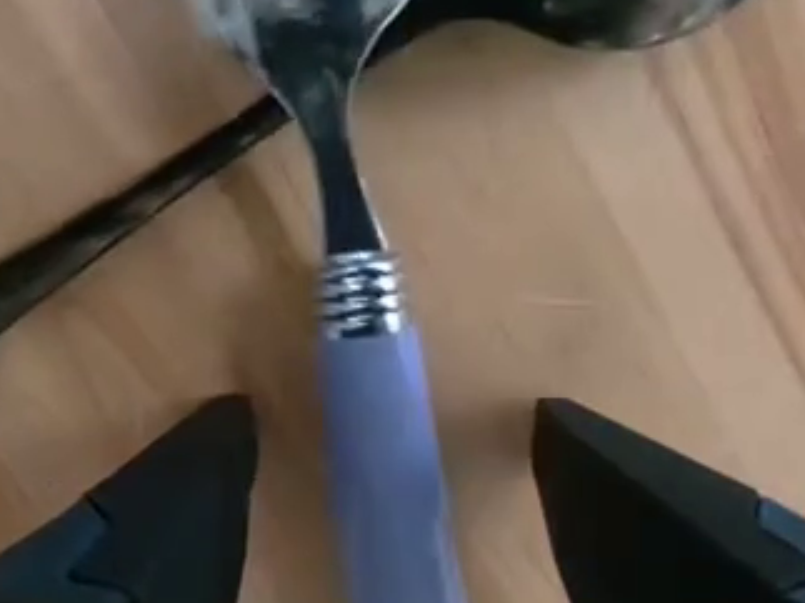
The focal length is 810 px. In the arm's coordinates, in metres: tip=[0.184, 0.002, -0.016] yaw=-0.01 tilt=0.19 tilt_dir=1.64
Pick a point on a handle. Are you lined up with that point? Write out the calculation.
Handle: at (386, 479)
Spot straight below the gripper: (411, 426)
Offset right in the image: about -0.003 m
Offset up in the image: about -0.003 m
Image right, in the arm's axes = (cos(yaw), sin(yaw)) = (cos(-0.01), sin(-0.01)) = (1.000, -0.010)
Image up, in the arm's axes = (-sin(yaw), cos(yaw)) = (0.010, 1.000)
Move = offset right * image right + offset up * image up = -0.003 * (1.000, -0.010) + (-0.003) * (0.010, 1.000) = (-0.003, -0.003) m
Goal = tip + move = (0.184, 0.002) + (-0.003, -0.003) = (0.181, -0.001) m
Length of the move = sqrt((-0.003)^2 + (-0.003)^2) = 0.004 m
Lined up (within 0.02 m)? 0.004 < 0.02, so yes
